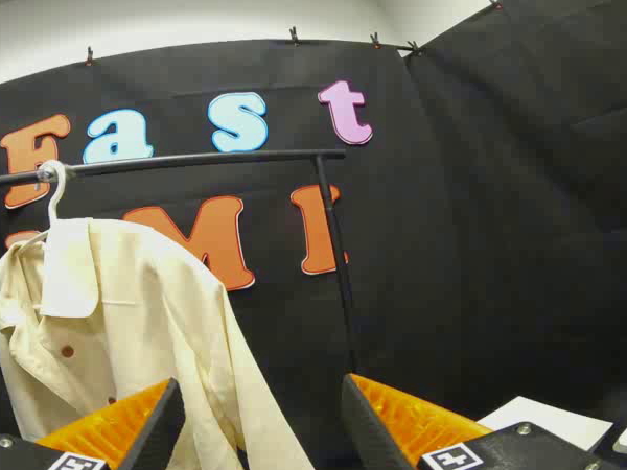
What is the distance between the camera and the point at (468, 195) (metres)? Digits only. 1.202
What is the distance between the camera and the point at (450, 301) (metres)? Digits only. 1.214
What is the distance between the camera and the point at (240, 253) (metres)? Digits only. 0.996
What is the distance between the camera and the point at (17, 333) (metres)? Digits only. 0.264
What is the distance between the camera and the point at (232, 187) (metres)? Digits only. 1.021
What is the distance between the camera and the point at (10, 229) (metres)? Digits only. 0.761
